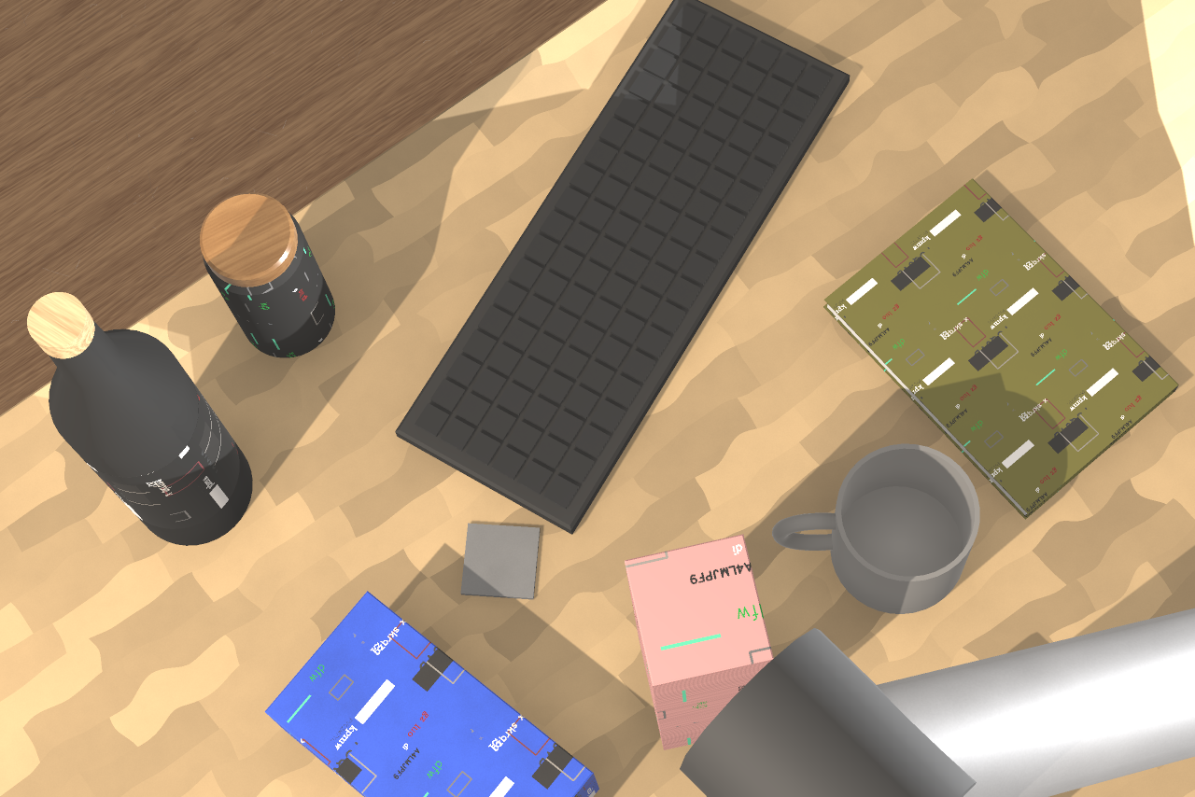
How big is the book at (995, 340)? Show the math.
Actual span ≈ 18.8 cm
Edges: (899, 238), (1102, 453)
Apparent span = √((1102 - 899)² + (453 - 238)²) = 296 px
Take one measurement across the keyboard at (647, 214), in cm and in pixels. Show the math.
Actual span ≈ 35.7 cm
Edges: (483, 483), (760, 31)
Apparent span = √((760 - 483)² + (483 - 31)²) = 530 px
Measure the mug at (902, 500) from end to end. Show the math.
Actual span ≈ 10.3 cm
Edges: (843, 585), (938, 451)
Apparent span = √((938 - 843)² + (585 - 451)²) = 164 px
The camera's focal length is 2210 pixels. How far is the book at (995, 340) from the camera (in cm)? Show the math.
Depth = focal length · actual span / apparent span = 2210 · 18.8 / 296 = 140.4 cm
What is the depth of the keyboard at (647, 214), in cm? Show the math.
Depth = focal length · actual span / apparent span = 2210 · 35.7 / 530 = 148.9 cm
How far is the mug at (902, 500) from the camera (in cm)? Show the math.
Depth = focal length · actual span / apparent span = 2210 · 10.3 / 164 = 138.8 cm
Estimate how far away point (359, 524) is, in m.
1.389
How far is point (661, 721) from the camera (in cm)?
124.4
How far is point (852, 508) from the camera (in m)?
1.369
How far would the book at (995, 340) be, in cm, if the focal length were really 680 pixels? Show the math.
Depth = focal length · actual span / apparent span = 680 · 18.8 / 296 = 43.2 cm
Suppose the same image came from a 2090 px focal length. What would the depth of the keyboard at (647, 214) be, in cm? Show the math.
Depth = focal length · actual span / apparent span = 2090 · 35.7 / 530 = 140.8 cm
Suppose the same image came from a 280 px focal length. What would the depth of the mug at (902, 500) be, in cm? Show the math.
Depth = focal length · actual span / apparent span = 280 · 10.3 / 164 = 17.6 cm
